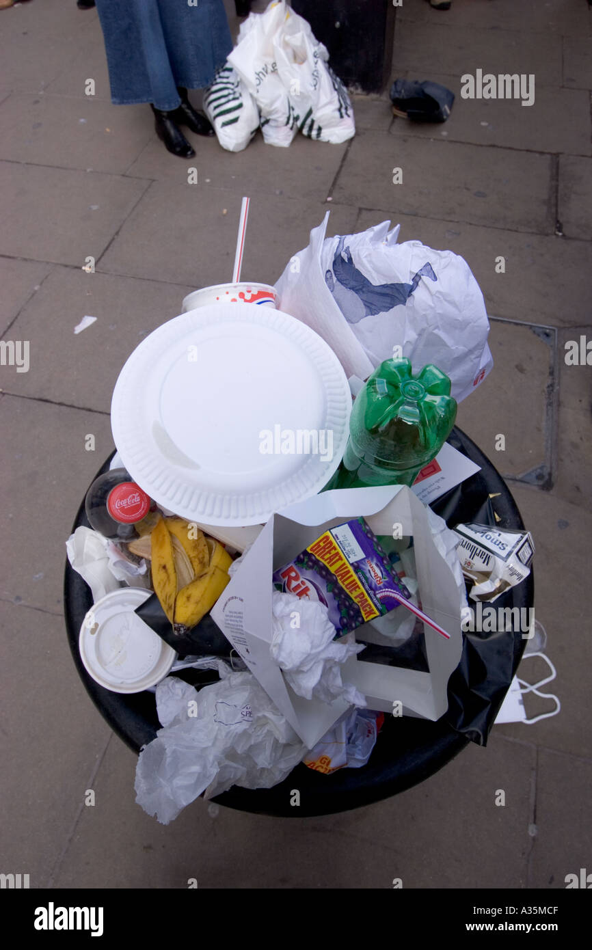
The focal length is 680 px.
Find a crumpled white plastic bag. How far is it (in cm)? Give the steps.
Pixel: (389, 303)
Edges: (289, 263), (489, 347)
Size in the image = sqrt((489 - 289)^2 + (347 - 263)^2) = 217 px
Actual size ≈ 23.6 cm
Distance from the camera = focal length * actual size / size in the image = 680 * 23.6 / 217 = 74.0 cm
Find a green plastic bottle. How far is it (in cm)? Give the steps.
Pixel: (396, 426)
Edges: (353, 487), (436, 367)
Size in the image = sqrt((436 - 353)^2 + (487 - 367)^2) = 146 px
Actual size ≈ 14.7 cm
Distance from the camera = focal length * actual size / size in the image = 680 * 14.7 / 146 = 68.5 cm
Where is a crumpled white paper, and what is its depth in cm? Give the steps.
Pixel: (213, 743)
Edges: (135, 784), (277, 711)
Size in the image = sqrt((277 - 135)^2 + (784 - 711)^2) = 160 px
Actual size ≈ 15.4 cm
Distance from the camera = focal length * actual size / size in the image = 680 * 15.4 / 160 = 65.5 cm
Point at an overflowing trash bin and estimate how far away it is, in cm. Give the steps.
Pixel: (292, 554)
Edges: (250, 806), (359, 236)
Size in the image = sqrt((359 - 250)^2 + (806 - 236)^2) = 580 px
Actual size ≈ 58.2 cm
Distance from the camera = focal length * actual size / size in the image = 680 * 58.2 / 580 = 68.2 cm
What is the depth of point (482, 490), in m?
0.80
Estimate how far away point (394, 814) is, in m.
1.06
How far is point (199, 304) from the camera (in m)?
0.79
